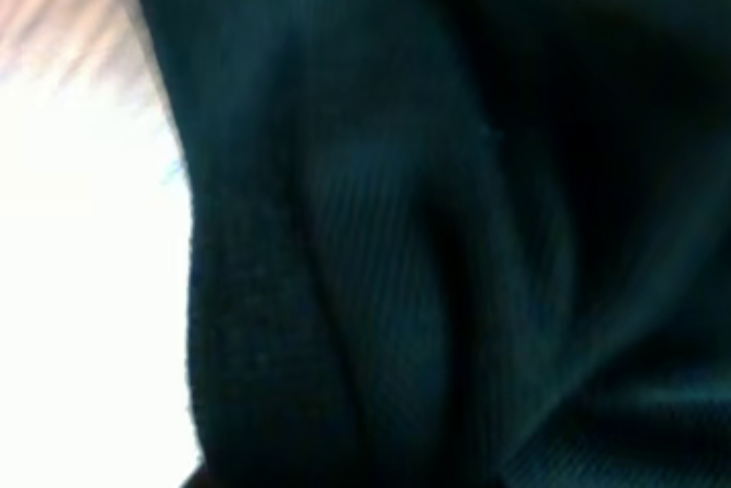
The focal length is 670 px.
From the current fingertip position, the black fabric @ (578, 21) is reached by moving 30 mm to the right, 50 mm up and 13 mm forward.
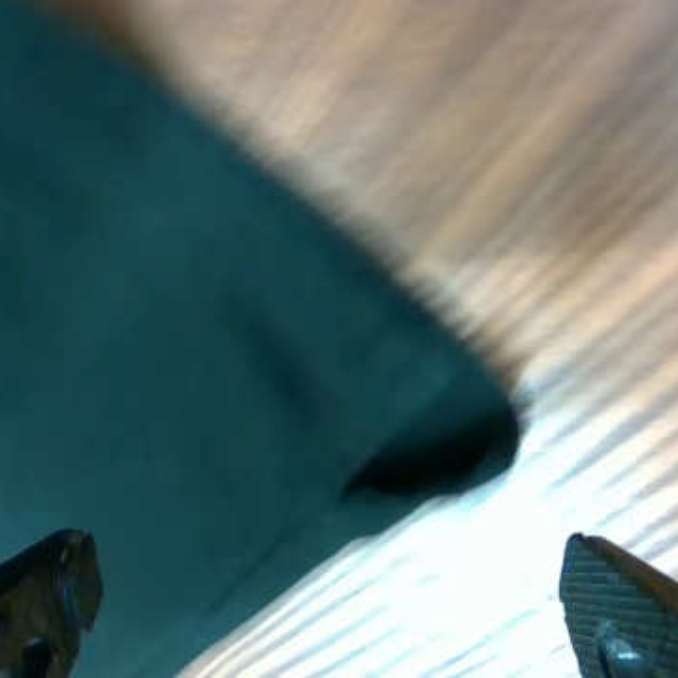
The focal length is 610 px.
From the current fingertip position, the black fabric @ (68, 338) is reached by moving 66 mm to the left, 7 mm up and 67 mm forward.
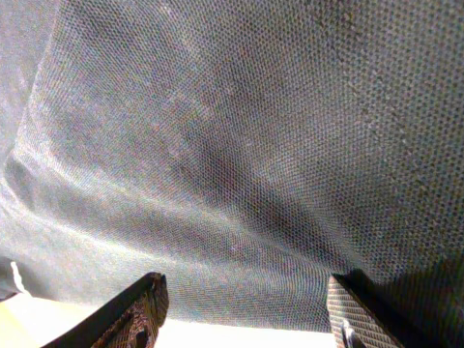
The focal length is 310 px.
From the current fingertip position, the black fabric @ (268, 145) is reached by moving 5 mm to the right, 44 mm up and 5 mm forward.
